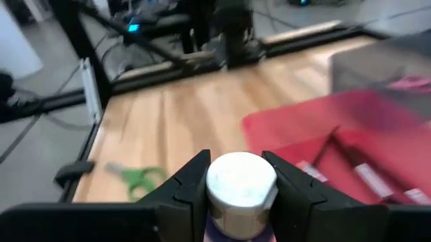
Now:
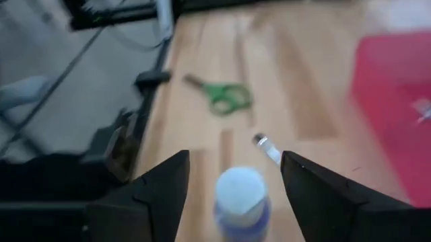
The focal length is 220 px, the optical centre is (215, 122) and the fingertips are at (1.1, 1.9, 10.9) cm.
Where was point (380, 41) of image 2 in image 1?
[261, 116]
